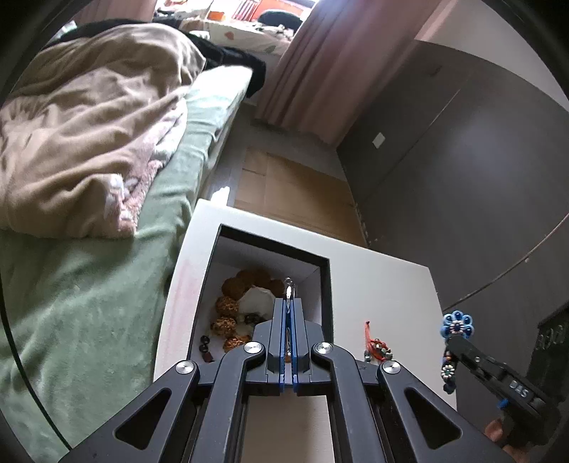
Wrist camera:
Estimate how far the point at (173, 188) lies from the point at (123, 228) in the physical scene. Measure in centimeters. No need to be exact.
10
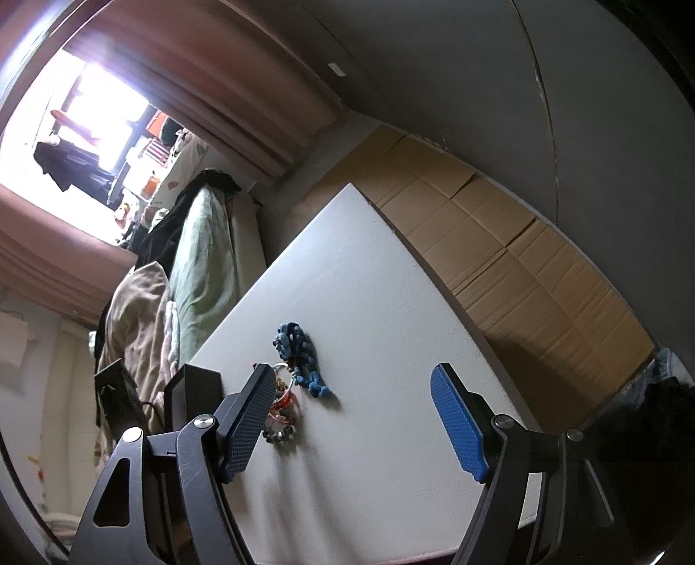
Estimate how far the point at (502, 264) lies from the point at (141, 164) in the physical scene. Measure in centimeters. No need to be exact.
255
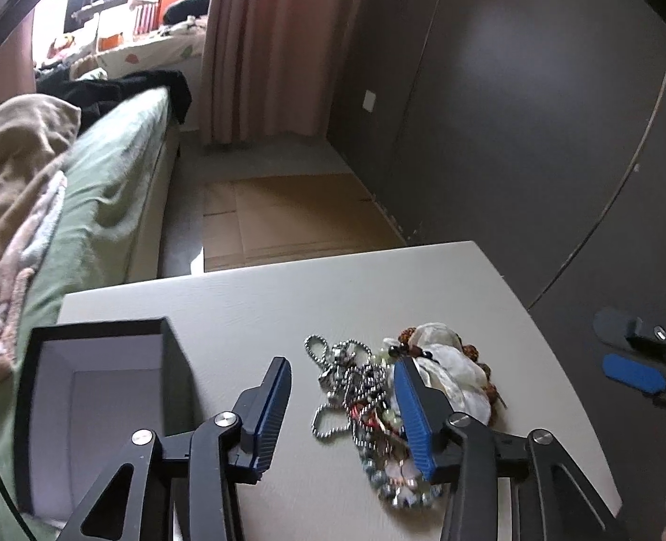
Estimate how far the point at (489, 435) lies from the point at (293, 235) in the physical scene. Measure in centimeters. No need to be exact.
91
